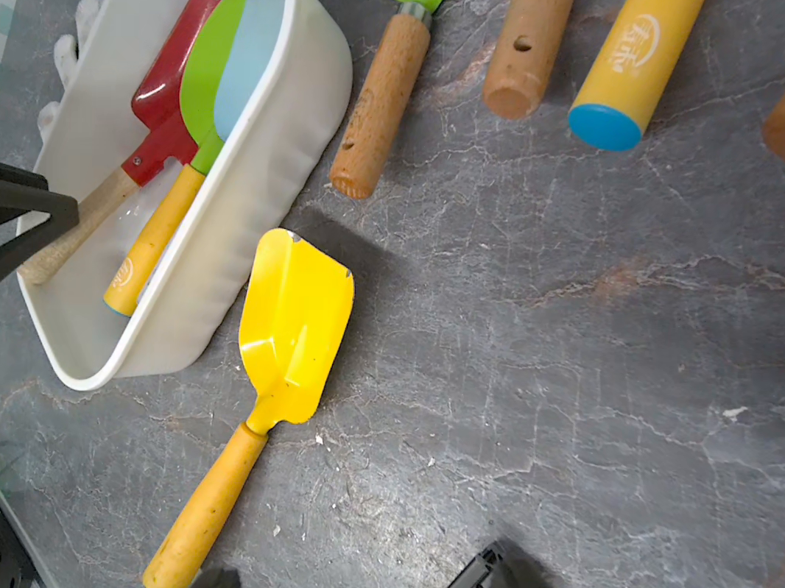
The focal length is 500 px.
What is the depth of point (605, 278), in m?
0.19
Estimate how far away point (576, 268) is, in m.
0.20
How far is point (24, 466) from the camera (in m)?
0.44
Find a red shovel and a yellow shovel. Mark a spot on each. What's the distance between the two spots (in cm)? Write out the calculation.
Red shovel: pixel (166, 143), depth ≈ 33.1 cm
Yellow shovel: pixel (303, 284), depth ≈ 25.4 cm
Offset in the image plane ≈ 13.8 cm
Depth offset = 33.1 - 25.4 = 7.7 cm
Distance = sqrt(offset in the image plane^2 + depth offset^2) = sqrt(13.8^2 + 7.7^2) = 15.8 cm
